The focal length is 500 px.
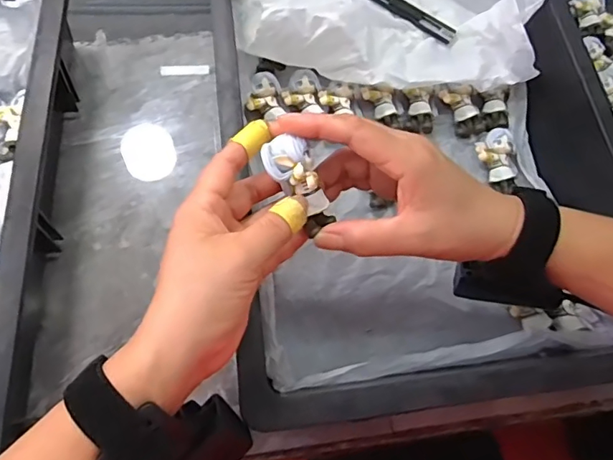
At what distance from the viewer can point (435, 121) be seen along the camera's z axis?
47.2 cm

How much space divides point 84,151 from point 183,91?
10.3 cm

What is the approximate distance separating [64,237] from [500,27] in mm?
407

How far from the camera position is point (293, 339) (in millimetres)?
386

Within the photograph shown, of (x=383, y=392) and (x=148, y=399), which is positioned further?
(x=383, y=392)

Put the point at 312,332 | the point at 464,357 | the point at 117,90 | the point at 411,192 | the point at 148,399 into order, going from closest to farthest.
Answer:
the point at 148,399, the point at 411,192, the point at 464,357, the point at 312,332, the point at 117,90

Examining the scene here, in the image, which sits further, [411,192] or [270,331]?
[270,331]

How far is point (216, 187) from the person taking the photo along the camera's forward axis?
27.9cm

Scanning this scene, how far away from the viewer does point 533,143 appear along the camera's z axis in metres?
0.47

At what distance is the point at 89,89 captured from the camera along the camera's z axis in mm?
438

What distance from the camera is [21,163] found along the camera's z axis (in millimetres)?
309

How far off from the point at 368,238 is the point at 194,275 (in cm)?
10.3

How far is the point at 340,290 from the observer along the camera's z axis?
0.41 m

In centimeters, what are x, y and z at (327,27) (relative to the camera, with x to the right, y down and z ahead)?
(1.7, -16.5, 39.6)

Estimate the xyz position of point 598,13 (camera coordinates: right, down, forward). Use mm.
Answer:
(305, -227, 516)

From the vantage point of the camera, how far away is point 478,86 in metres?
0.45

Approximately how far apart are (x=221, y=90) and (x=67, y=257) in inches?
7.04

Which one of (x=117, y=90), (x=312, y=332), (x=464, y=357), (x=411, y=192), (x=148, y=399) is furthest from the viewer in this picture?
(x=117, y=90)

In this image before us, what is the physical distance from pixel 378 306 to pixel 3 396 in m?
0.26

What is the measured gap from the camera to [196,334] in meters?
0.24

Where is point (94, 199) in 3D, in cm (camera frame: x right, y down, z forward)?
(-17.5, -2.6, 40.8)

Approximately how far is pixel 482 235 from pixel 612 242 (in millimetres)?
78

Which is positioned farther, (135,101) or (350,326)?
(135,101)
